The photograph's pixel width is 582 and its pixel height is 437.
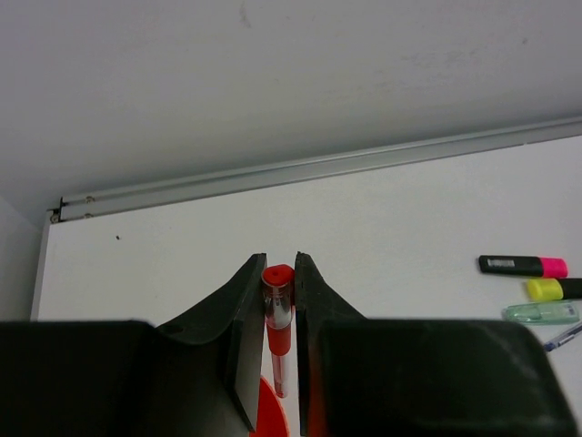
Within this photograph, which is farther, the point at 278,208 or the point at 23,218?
the point at 23,218

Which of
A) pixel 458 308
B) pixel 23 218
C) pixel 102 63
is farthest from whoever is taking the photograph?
pixel 23 218

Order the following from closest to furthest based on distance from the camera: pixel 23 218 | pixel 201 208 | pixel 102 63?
pixel 102 63 → pixel 201 208 → pixel 23 218

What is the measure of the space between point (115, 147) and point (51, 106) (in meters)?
0.09

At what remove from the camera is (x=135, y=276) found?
43.3cm

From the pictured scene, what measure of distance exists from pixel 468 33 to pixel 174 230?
46.6 centimetres

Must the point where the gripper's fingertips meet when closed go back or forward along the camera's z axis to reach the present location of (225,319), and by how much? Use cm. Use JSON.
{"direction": "back", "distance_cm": 6.8}

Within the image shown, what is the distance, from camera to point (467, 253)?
0.47 m

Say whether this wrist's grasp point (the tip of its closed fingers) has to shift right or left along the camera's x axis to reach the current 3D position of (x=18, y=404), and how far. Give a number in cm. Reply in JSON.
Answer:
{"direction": "left", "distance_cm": 1.7}

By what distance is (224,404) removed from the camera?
6.7 cm

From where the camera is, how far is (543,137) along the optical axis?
60.5 cm

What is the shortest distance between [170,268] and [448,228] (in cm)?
37.2

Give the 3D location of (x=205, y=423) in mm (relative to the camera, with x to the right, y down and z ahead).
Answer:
(-16, 36, 62)

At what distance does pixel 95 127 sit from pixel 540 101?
2.292 ft

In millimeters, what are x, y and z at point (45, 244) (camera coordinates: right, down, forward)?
(-321, 33, 454)

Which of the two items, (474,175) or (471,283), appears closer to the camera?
(471,283)

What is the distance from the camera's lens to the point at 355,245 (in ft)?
1.54

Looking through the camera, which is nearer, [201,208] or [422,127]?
[201,208]

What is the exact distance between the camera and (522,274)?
44.8 cm

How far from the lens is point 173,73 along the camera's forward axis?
41.5 cm

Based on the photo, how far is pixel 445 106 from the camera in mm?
567

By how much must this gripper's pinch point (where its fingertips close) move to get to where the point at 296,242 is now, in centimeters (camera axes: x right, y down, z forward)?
(0.9, 1.3, 31.9)

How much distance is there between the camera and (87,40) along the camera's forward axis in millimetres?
362

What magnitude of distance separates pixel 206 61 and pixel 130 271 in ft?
0.88

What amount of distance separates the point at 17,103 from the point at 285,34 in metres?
0.31

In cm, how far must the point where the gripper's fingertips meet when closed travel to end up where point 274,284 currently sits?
2.7

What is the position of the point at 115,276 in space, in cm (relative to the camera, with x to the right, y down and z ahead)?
(-21.8, 7.0, 43.2)
